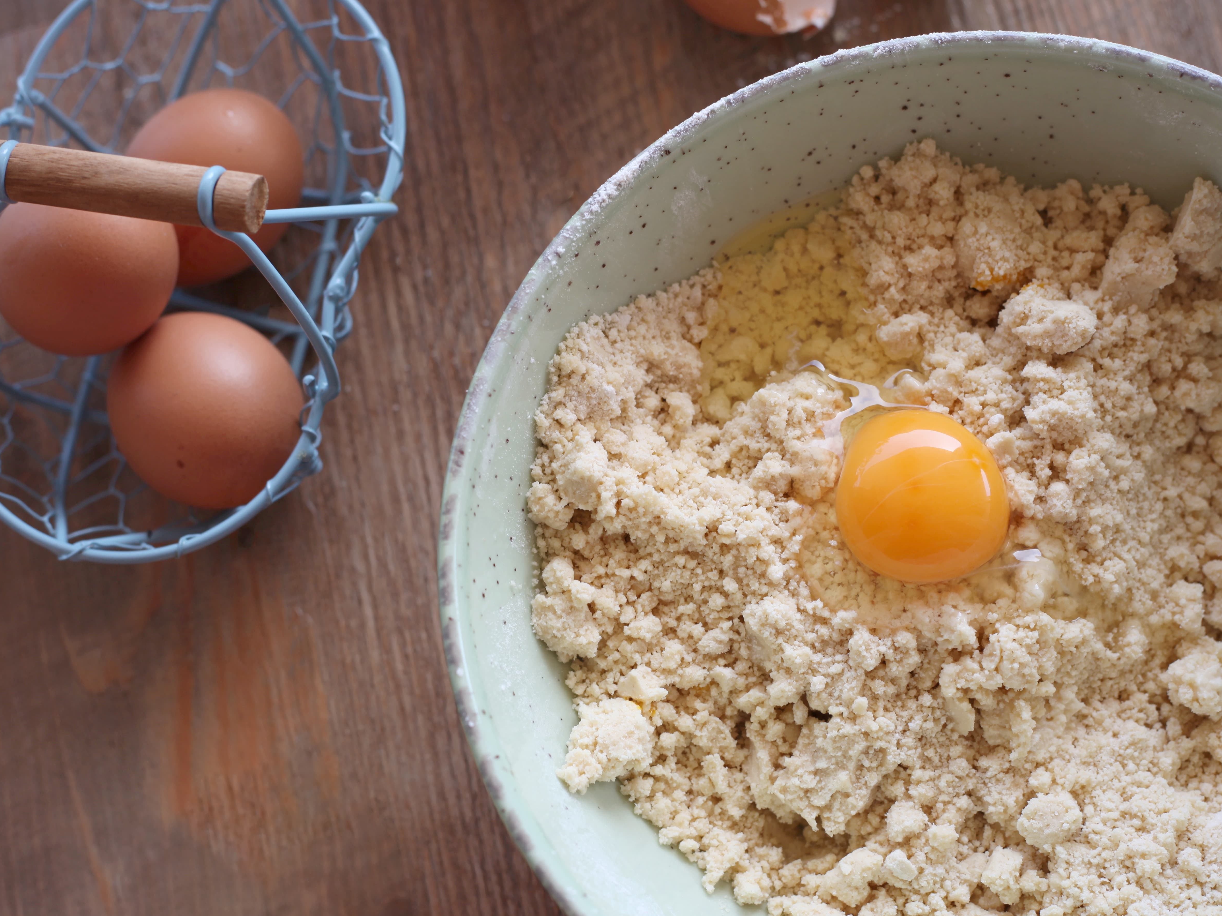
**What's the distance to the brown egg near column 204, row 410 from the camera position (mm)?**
~304 mm

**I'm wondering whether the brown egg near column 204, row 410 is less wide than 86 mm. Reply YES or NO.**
YES

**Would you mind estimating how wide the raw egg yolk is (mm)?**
~39 mm

